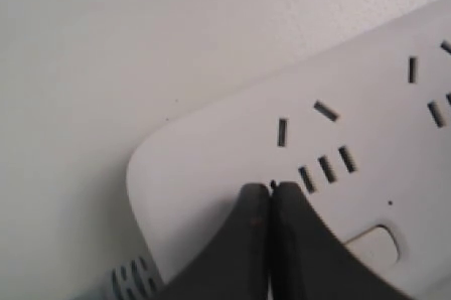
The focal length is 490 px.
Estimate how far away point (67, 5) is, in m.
0.155
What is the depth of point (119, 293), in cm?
13.5
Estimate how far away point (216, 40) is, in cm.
16.1
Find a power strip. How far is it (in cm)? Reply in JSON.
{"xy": [428, 135], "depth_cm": 14.1}
